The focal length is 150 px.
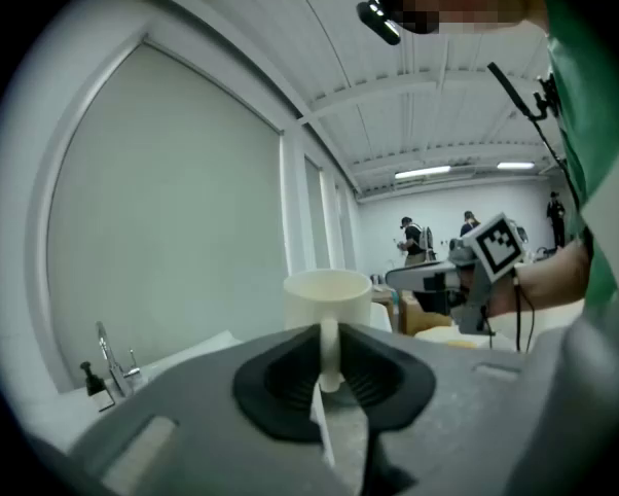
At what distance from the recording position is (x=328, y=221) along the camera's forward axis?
8.900 ft

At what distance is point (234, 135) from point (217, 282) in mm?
1172

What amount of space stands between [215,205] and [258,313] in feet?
2.798

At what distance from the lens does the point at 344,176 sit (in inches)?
144.65

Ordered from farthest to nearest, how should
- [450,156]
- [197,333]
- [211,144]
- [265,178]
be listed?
[450,156], [265,178], [211,144], [197,333]

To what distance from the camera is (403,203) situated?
396.9 centimetres

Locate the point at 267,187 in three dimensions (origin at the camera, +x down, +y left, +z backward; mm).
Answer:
(-584, 408, -1438)

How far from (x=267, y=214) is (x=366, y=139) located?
2.519 meters

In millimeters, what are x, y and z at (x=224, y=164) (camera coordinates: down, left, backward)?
(-618, 634, -1003)

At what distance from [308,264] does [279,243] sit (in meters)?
0.402

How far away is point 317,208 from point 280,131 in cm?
127.0

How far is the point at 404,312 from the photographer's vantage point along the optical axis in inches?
75.17

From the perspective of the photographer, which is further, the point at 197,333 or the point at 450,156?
the point at 450,156

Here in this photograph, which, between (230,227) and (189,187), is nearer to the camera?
(189,187)

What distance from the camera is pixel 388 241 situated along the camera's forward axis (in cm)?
420.1

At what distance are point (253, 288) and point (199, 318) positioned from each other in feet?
1.493

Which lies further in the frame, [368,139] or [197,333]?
[368,139]

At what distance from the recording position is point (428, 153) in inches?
97.22

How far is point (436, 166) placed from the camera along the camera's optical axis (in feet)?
9.005

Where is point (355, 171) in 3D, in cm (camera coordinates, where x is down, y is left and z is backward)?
(-179.9, -104.7, -331.1)

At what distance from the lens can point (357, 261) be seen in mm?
3652

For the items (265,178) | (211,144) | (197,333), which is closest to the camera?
(197,333)

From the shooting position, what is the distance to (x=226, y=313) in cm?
90.3
